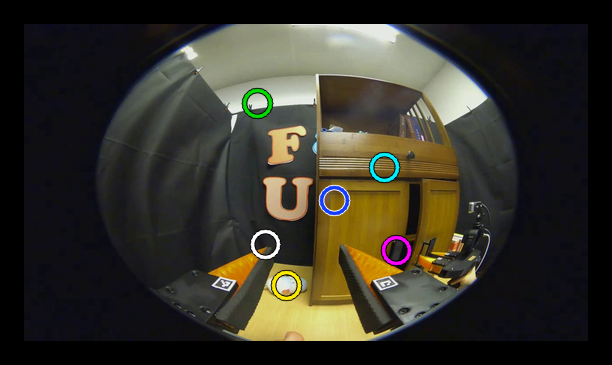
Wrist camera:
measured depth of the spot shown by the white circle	0.910m
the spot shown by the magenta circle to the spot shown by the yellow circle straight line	0.463m
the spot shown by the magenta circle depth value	0.290m
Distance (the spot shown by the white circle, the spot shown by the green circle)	1.464m
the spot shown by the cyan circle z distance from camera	0.349m
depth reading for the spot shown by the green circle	1.137m
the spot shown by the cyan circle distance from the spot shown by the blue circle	0.177m
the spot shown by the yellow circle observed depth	0.454m
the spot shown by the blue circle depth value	0.369m
